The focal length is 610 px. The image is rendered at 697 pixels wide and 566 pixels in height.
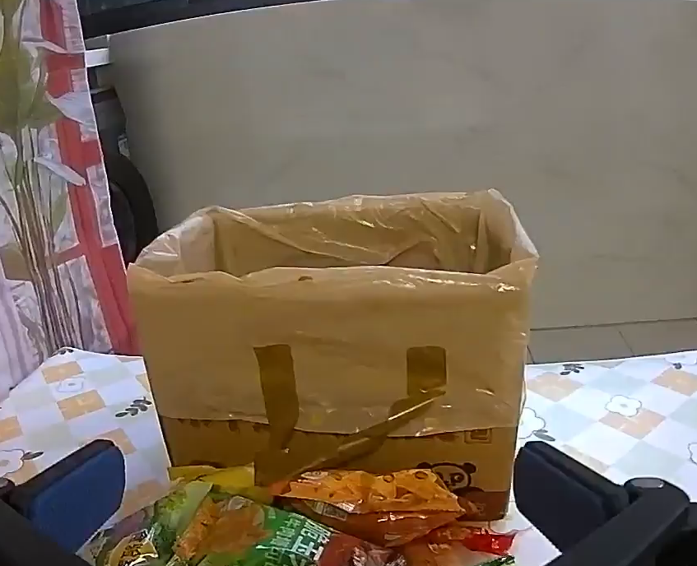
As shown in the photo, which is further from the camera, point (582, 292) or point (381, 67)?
point (582, 292)

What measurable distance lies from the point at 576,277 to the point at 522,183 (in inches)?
13.17

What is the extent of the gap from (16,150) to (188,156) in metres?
0.88

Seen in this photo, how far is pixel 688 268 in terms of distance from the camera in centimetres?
168.6

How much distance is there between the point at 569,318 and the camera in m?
1.78

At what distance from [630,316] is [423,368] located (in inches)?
61.51

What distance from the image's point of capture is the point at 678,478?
495mm

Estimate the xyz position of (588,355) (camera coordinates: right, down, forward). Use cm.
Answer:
(68.1, 20.2, 164.2)

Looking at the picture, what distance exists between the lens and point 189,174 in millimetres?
1674

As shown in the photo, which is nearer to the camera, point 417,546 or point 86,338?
point 417,546

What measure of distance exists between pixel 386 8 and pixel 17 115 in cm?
102.9

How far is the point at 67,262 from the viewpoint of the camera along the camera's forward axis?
3.002 feet

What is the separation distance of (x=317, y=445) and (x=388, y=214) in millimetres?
243

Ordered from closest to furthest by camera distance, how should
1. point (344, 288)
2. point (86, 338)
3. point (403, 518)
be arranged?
point (403, 518)
point (344, 288)
point (86, 338)

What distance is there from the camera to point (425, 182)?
165.4cm

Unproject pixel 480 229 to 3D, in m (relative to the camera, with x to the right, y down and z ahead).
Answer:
(0.124, -0.050, 0.572)

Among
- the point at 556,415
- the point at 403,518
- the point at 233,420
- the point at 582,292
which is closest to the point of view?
the point at 403,518

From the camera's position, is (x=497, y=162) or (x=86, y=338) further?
(x=497, y=162)

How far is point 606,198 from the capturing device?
64.25 inches

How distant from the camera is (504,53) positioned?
151.2 cm

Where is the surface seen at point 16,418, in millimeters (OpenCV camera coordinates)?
(-413, 168, 674)

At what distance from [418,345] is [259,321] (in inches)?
4.51

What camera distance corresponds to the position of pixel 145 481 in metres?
0.56
